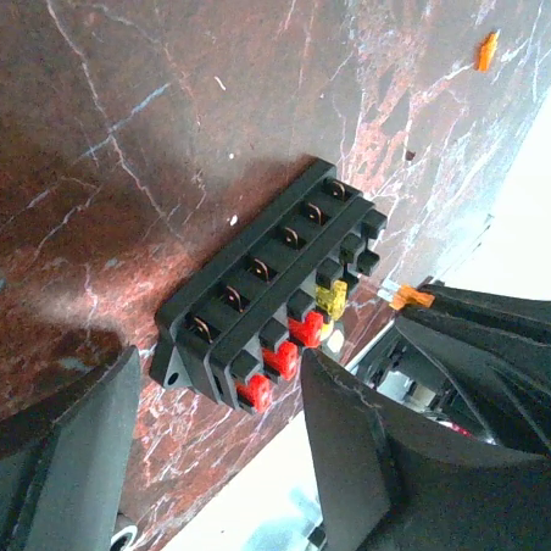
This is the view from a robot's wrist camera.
1. Along the approach direction, how far must the gripper still advance to reach the thin yellow fuse at pixel (330, 301)? Round it.
3 centimeters
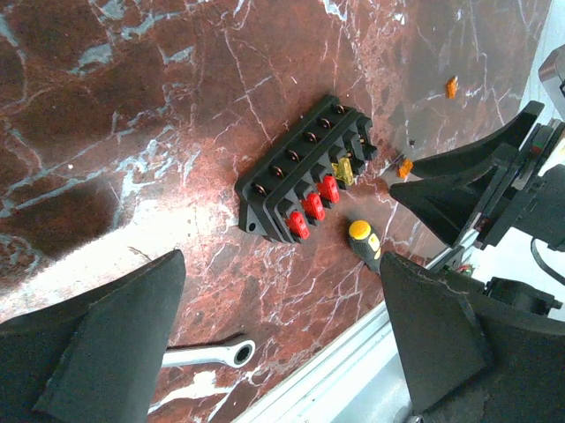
2. Along the approach direction, how far must the gripper still advance to reach the yellow fuse at pixel (342, 167)? Round it.
7 centimeters
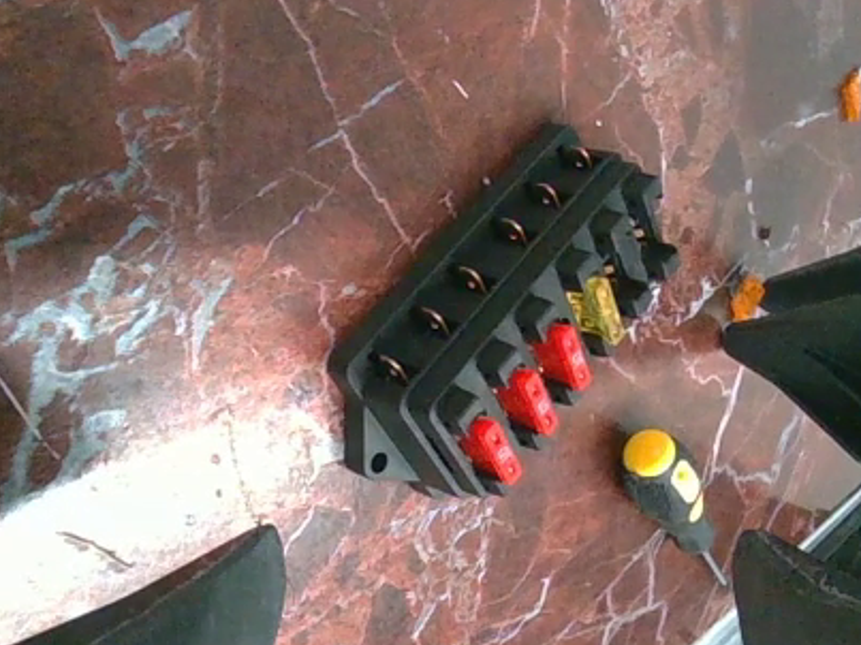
3. Along the approach direction, how far must the gripper still advance to reach the small orange fuse at pixel (853, 90)? Round it.
26 centimeters
